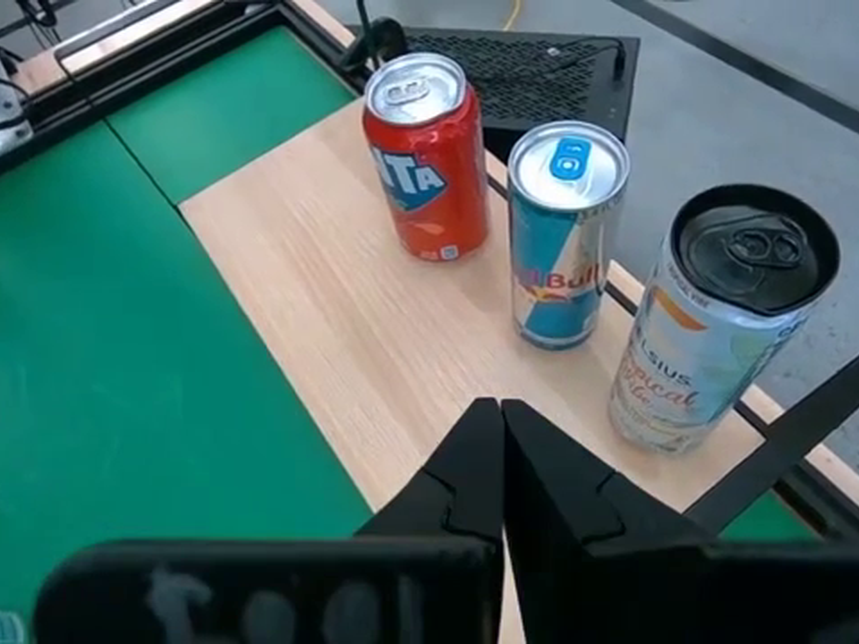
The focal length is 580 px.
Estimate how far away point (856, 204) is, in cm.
137.9
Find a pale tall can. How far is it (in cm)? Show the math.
Pixel: (716, 315)
Edge pixels: (652, 277), (770, 358)
Size in pixels = √((770 - 652)² + (358 - 277)²) = 143 px
Real size ≈ 5.1 cm
Depth = focal length · real size / size in pixels = 580 · 5.1 / 143 = 20.7 cm
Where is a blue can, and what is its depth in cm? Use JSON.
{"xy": [568, 224], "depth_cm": 25.0}
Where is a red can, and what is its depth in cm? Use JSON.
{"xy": [428, 152], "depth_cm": 30.9}
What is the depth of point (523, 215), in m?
0.262
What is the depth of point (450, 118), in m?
0.304
